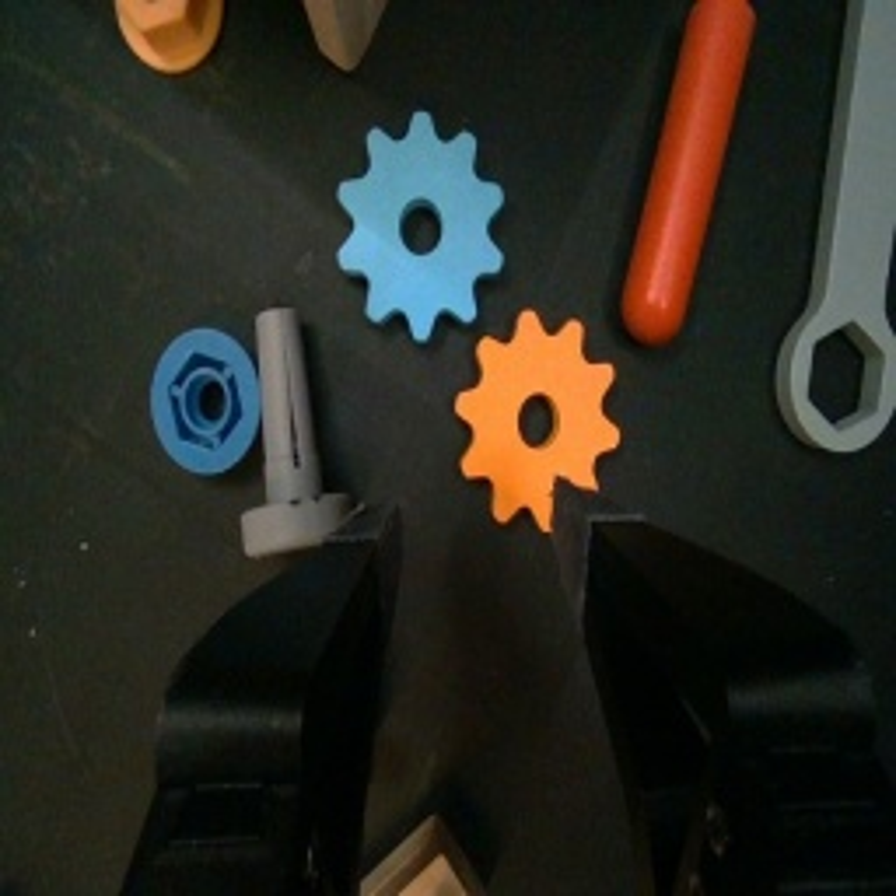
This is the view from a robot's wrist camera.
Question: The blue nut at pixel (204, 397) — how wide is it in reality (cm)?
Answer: I'd estimate 3.3cm.

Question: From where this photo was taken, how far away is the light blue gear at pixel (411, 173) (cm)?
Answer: Approximately 17.5cm.

